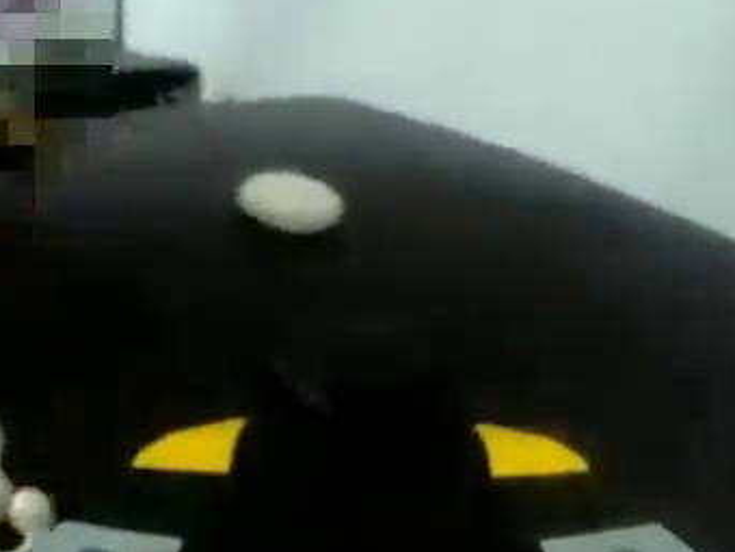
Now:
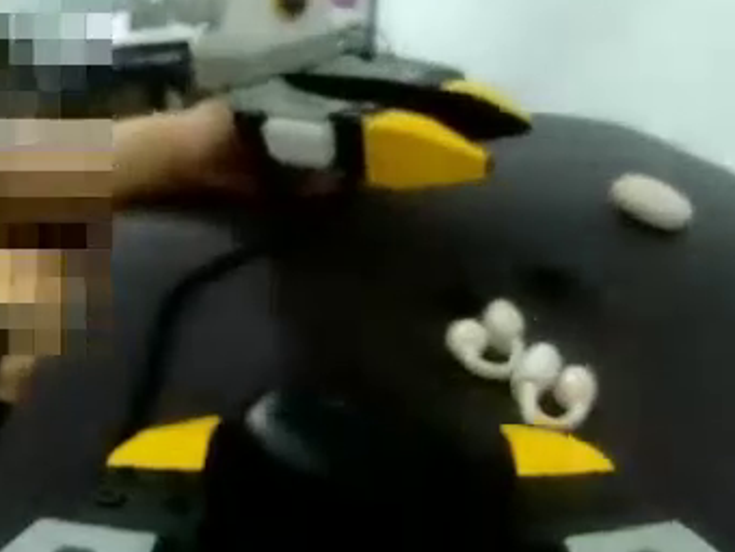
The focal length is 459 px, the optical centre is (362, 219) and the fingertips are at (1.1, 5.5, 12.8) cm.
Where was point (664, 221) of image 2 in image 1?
[298, 226]
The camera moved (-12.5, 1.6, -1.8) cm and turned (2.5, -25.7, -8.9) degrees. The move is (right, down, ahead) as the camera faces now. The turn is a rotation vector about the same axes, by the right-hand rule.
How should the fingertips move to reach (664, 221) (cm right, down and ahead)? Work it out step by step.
In image 1: (298, 226)
Lens distortion: too large to triangulate
Depth ≈ 26.0 cm
Right of the camera ≈ 20.3 cm
Down from the camera ≈ 0.2 cm
From the fingertips = (right, down, depth) - fingertips = (20.3, 0.2, 26.0) - (1.1, 5.5, 12.8) = (19.2, -5.3, 13.2) cm
Between the fingers? no
